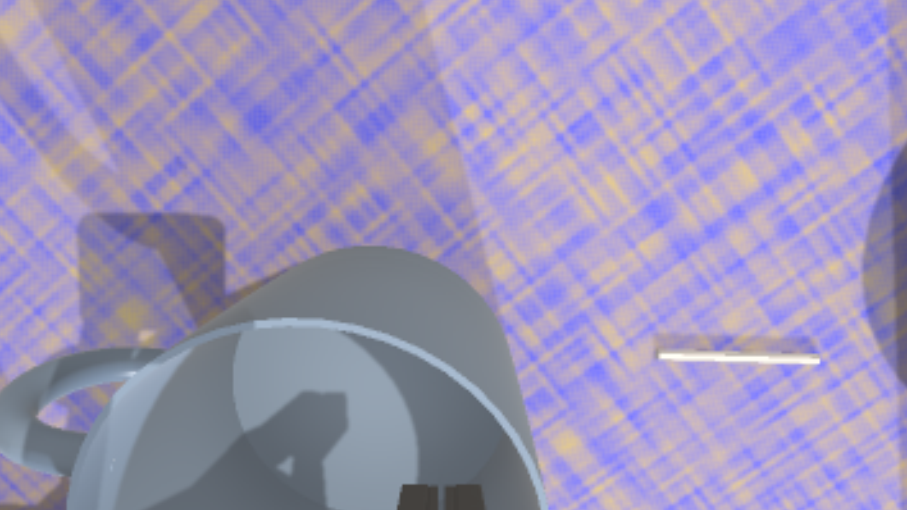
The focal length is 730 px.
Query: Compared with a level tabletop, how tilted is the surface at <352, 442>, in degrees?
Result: 0 degrees
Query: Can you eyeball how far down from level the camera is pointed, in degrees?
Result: 79 degrees
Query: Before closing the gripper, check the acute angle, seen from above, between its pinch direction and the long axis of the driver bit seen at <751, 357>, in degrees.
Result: 1 degree
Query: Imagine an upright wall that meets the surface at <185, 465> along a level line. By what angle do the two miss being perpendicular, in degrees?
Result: 88 degrees
